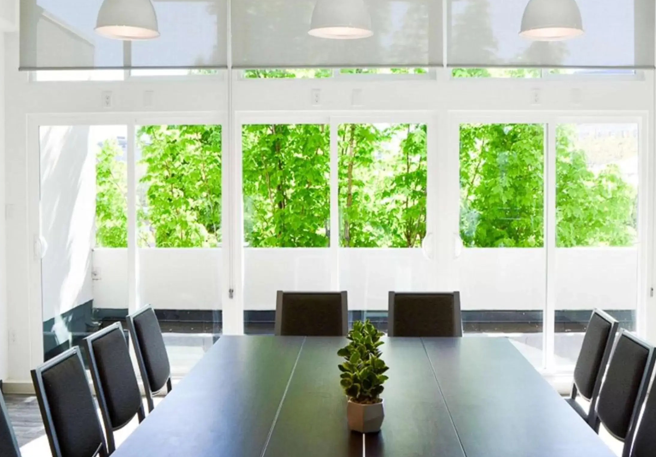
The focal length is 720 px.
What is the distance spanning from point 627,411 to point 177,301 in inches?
154

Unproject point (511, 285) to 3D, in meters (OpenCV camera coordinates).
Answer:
(1.47, 0.46, 5.68)

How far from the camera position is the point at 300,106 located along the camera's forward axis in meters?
5.59

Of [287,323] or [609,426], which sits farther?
[287,323]

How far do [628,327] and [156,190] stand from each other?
13.0 feet

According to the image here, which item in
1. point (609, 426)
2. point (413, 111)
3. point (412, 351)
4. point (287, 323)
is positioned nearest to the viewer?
point (609, 426)

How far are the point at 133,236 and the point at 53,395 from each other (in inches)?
135

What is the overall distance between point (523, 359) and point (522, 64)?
8.99 ft

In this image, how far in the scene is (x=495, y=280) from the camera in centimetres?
567

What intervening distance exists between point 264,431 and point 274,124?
3557 millimetres

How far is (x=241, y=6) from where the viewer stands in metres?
5.55

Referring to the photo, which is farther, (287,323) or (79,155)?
(79,155)

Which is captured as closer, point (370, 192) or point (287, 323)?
point (287, 323)

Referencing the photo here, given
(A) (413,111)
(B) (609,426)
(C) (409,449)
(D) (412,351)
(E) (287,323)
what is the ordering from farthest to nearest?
1. (A) (413,111)
2. (E) (287,323)
3. (D) (412,351)
4. (B) (609,426)
5. (C) (409,449)

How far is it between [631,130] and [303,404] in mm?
4018

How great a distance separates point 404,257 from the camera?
18.6ft

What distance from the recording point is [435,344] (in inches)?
154

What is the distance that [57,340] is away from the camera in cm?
601

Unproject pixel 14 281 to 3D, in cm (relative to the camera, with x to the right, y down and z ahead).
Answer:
(-250, 42, 590)

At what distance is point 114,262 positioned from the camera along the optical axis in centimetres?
598

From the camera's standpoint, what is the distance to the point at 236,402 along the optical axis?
2837 mm

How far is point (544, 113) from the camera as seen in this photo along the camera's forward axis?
5.53 metres

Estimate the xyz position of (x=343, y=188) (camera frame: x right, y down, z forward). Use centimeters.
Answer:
(12, -32, 572)
